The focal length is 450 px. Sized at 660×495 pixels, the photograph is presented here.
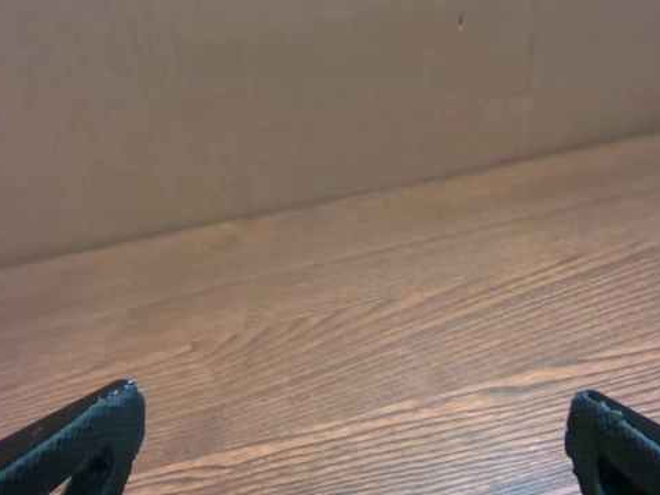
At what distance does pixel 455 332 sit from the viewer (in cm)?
35.4

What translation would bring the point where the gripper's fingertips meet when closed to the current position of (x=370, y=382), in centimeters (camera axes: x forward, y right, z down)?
(23.0, 2.5, 6.5)

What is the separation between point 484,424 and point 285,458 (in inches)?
5.05

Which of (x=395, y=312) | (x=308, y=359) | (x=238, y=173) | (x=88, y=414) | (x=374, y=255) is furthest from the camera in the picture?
(x=238, y=173)

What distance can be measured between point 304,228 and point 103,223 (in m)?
0.271

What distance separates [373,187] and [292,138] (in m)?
0.133

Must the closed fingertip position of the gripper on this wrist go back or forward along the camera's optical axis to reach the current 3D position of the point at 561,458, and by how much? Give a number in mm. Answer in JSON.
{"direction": "forward", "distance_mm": 153}

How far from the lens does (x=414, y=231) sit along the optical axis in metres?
0.510

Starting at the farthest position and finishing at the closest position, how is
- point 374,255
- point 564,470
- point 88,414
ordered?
1. point 374,255
2. point 564,470
3. point 88,414

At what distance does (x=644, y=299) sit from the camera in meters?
0.347

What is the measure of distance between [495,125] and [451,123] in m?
0.066

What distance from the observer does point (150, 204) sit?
1.978 feet

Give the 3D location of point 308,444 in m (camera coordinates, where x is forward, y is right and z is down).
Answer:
(0.289, -0.013, 0.127)

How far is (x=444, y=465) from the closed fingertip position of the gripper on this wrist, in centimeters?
19.9

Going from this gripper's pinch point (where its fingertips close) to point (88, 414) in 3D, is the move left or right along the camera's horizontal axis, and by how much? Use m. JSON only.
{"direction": "left", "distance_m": 0.047}

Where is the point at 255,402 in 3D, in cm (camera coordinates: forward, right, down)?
(33.0, -5.4, 11.3)

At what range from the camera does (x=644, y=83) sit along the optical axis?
1.985ft

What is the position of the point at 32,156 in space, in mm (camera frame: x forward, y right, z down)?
(552, -354, -109)

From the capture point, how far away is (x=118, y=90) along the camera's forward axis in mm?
522

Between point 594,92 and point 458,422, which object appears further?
point 594,92

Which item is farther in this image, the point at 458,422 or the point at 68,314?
the point at 68,314

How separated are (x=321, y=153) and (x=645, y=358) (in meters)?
0.427

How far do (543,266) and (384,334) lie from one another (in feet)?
0.565

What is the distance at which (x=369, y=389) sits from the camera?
0.320 metres

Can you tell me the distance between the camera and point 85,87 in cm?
51.7

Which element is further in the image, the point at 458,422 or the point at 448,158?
the point at 448,158

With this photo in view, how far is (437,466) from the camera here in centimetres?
25.9
